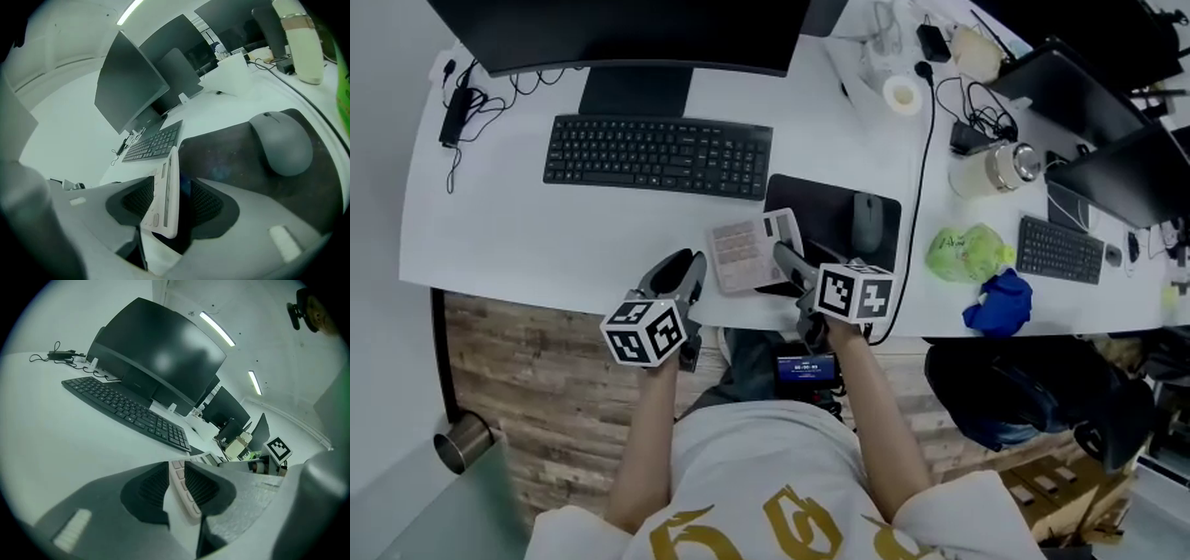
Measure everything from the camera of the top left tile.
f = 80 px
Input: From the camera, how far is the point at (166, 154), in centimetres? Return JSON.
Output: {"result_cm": 19.4}
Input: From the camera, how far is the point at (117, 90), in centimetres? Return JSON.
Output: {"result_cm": 30.3}
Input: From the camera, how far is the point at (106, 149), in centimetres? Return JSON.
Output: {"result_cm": 113.9}
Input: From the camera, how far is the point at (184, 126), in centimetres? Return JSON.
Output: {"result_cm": 25.8}
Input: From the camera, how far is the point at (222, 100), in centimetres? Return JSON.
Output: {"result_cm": 21.9}
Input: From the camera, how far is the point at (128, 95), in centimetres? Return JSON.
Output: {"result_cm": 30.6}
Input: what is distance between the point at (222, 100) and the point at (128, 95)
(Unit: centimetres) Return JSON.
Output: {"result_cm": 36.4}
